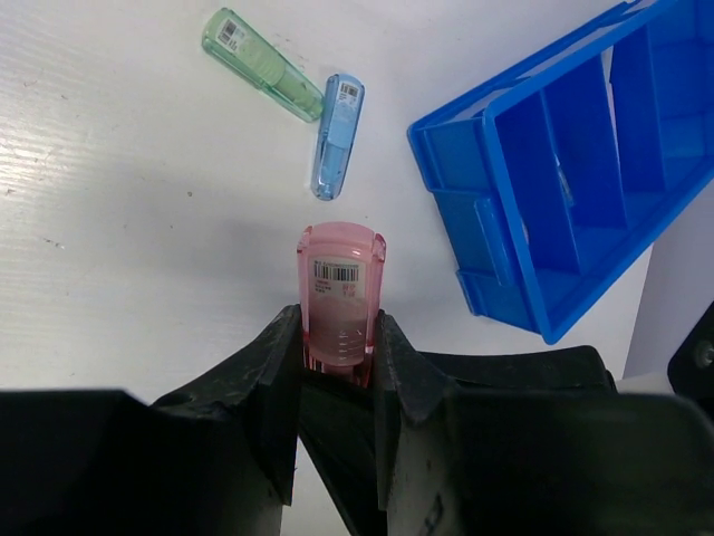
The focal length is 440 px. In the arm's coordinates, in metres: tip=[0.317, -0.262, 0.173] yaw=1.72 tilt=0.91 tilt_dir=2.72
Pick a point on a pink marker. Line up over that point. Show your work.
Pink marker: pixel (340, 290)
Going straight down, the gripper lands at: (339, 321)
Gap right in the picture: about -0.007 m
Gap up in the picture: about 0.013 m
Picture right, in the arm's axes = (cos(yaw), sin(yaw)) = (cos(1.72), sin(1.72)) = (-0.149, 0.989)
Picture up, in the arm's axes = (-sin(yaw), cos(yaw)) = (-0.989, -0.149)
Move = gap right * picture right + gap up * picture up = -0.007 * (-0.149, 0.989) + 0.013 * (-0.989, -0.149) = (-0.012, -0.009) m
New position = tip + move = (0.317, -0.262) + (-0.012, -0.009) = (0.305, -0.271) m
Length of the move = sqrt((-0.012)^2 + (-0.009)^2) = 0.015 m
Lined up to begin with (within 0.02 m)? 0.015 < 0.02, so yes
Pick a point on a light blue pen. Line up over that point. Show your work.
Light blue pen: pixel (338, 134)
Going straight down, the gripper lands at: (339, 321)
Gap right in the picture: about 0.088 m
Gap up in the picture: about 0.087 m
Picture right, in the arm's axes = (cos(yaw), sin(yaw)) = (cos(1.72), sin(1.72)) = (-0.149, 0.989)
Picture up, in the arm's axes = (-sin(yaw), cos(yaw)) = (-0.989, -0.149)
Move = gap right * picture right + gap up * picture up = 0.088 * (-0.149, 0.989) + 0.087 * (-0.989, -0.149) = (-0.099, 0.074) m
New position = tip + move = (0.317, -0.262) + (-0.099, 0.074) = (0.218, -0.188) m
Length of the move = sqrt((-0.099)^2 + 0.074^2) = 0.124 m
Lined up to begin with (within 0.02 m)? 0.124 >= 0.02, so no
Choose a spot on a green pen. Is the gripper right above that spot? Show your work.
Green pen: pixel (261, 65)
Going straight down, the gripper lands at: (339, 321)
Gap right in the picture: about 0.034 m (measured parallel to the ground, though from here the point appears left of the landing spot)
Gap up in the picture: about 0.123 m
Picture right, in the arm's axes = (cos(yaw), sin(yaw)) = (cos(1.72), sin(1.72)) = (-0.149, 0.989)
Picture up, in the arm's axes = (-sin(yaw), cos(yaw)) = (-0.989, -0.149)
Move = gap right * picture right + gap up * picture up = 0.034 * (-0.149, 0.989) + 0.123 * (-0.989, -0.149) = (-0.127, 0.015) m
New position = tip + move = (0.317, -0.262) + (-0.127, 0.015) = (0.190, -0.247) m
Length of the move = sqrt((-0.127)^2 + 0.015^2) = 0.128 m
Lined up (within 0.02 m)? 0.128 >= 0.02, so no
